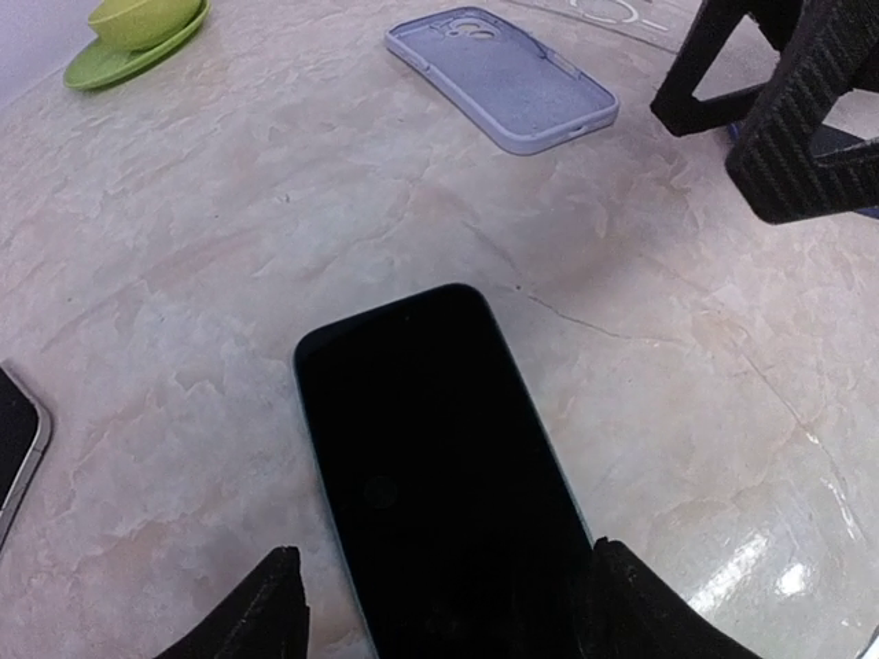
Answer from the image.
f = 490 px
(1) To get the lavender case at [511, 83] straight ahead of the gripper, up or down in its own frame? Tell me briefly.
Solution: It's up in the gripper's frame.
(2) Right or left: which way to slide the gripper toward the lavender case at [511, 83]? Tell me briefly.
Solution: The lavender case at [511, 83] lies to the gripper's right.
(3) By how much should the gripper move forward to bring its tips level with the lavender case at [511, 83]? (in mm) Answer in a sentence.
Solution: For the fingertips to be even with the lavender case at [511, 83], the arm must advance 221 mm.
